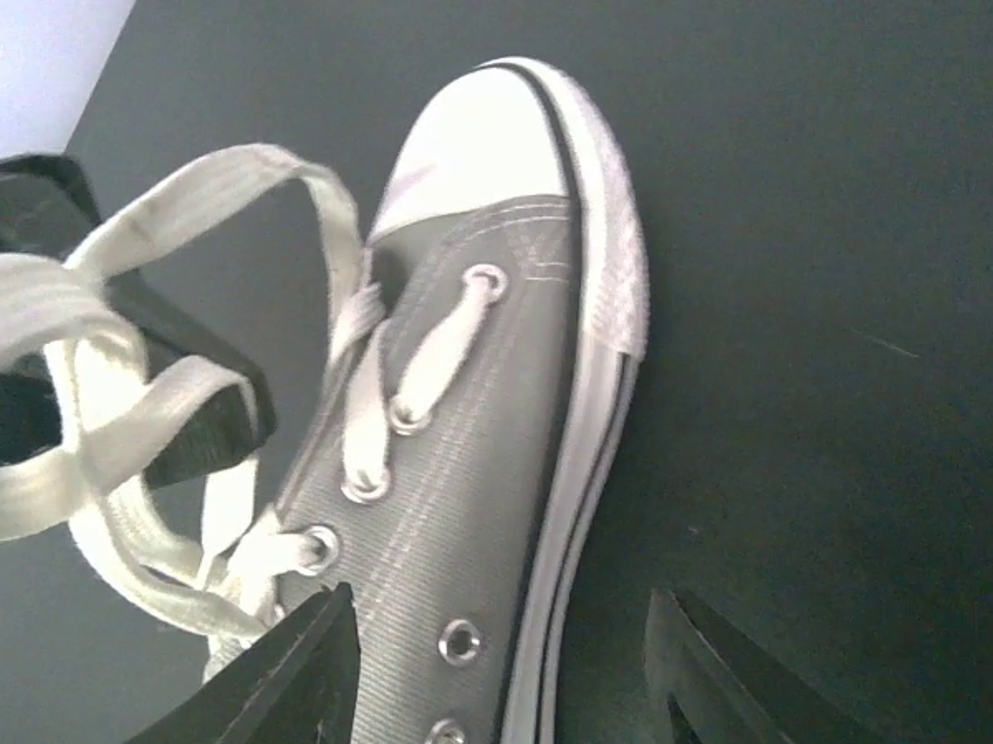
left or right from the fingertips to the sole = Right.
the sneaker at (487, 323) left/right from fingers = Left 0.3cm.
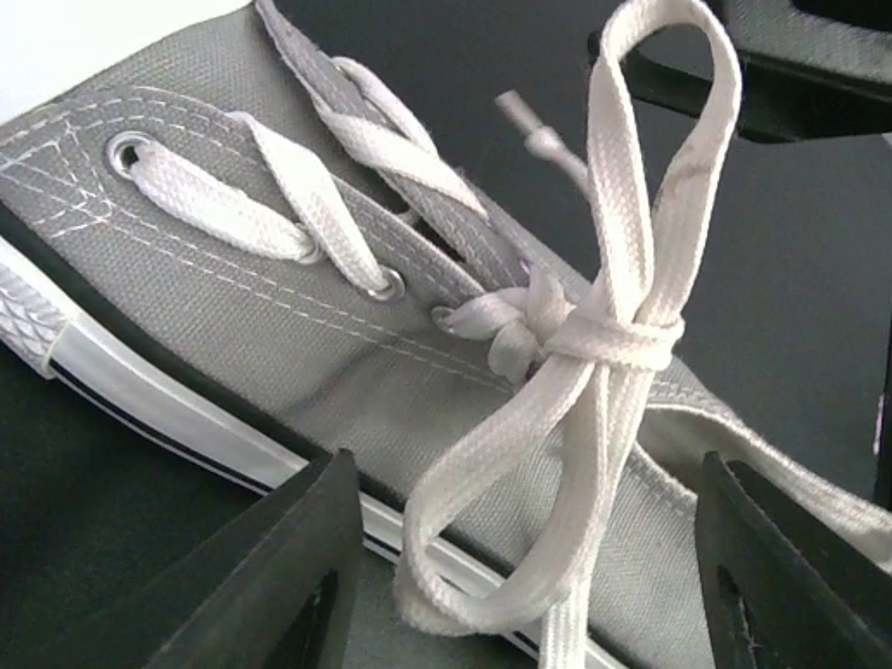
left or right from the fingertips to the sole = Left.
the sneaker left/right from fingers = Left 5.7cm.
